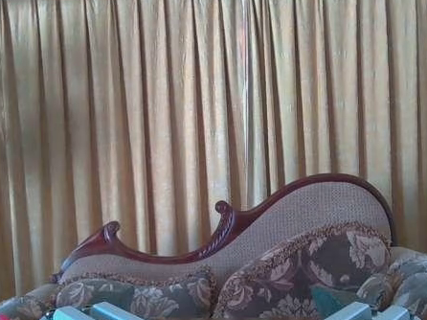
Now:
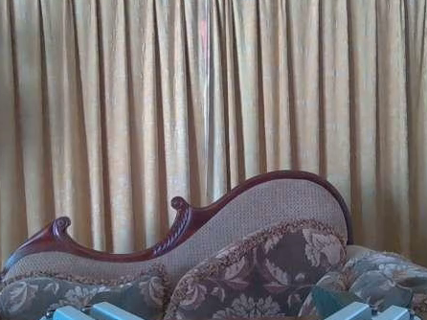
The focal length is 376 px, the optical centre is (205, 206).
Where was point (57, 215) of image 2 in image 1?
[105, 219]
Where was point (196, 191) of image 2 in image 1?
[237, 195]
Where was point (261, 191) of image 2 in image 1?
[304, 194]
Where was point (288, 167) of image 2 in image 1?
[328, 170]
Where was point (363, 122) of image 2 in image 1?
[404, 122]
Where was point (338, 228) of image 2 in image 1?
[382, 230]
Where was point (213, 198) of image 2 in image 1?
[254, 202]
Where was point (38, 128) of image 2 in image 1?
[86, 138]
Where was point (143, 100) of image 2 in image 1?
[184, 107]
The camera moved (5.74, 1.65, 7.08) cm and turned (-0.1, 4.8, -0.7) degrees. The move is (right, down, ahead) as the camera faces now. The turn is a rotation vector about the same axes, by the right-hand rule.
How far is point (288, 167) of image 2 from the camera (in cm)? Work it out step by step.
Match in image 1: (328, 170)
Lens distortion: small
Corrected for the turn = (328, 170) rotated by (0.1, -4.8, 0.7) degrees = (294, 171)
Shift in x = 294 - 288 = 6 px, too small to triangulate
Depth ~ 231.2 cm
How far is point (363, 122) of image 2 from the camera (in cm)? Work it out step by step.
Match in image 1: (404, 122)
Lens distortion: small
Corrected for the turn = (404, 122) rotated by (0.1, -4.8, 0.7) degrees = (366, 127)
Shift in y = 127 - 122 = 5 px, too small to triangulate
Depth ~ 231.9 cm
